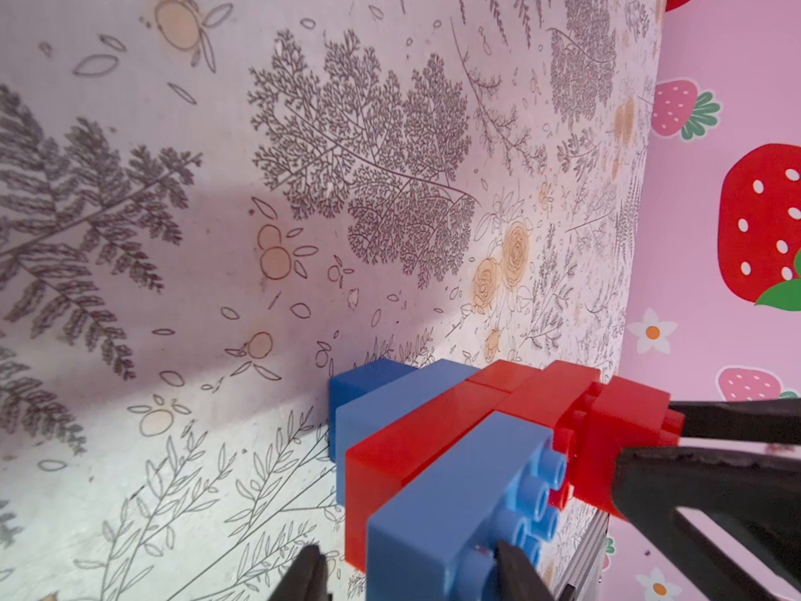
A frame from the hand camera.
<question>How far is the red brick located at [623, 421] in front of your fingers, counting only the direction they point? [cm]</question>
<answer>Looks like 4.4 centimeters.</answer>
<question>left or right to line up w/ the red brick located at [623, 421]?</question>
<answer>Confirmed: right.</answer>
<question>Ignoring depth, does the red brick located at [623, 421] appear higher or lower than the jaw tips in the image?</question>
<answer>In the image, the red brick located at [623, 421] appears higher than the jaw tips.</answer>
